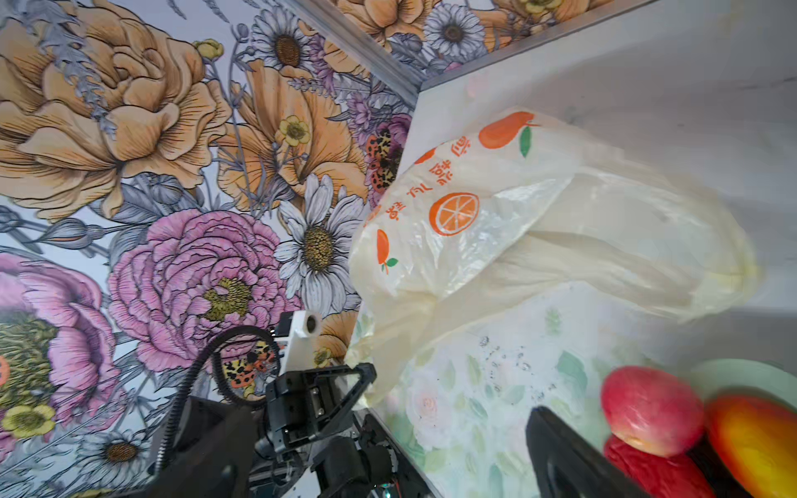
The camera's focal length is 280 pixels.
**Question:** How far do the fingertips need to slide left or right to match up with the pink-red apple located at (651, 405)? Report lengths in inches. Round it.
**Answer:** Best guess: 8 in right.

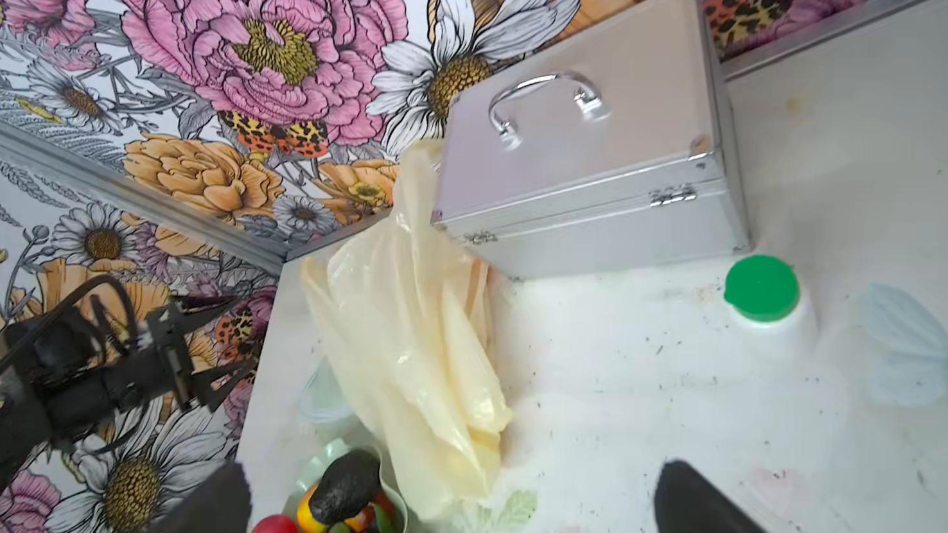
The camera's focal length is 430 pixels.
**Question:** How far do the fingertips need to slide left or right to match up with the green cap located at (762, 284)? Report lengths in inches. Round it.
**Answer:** Best guess: 8 in right.

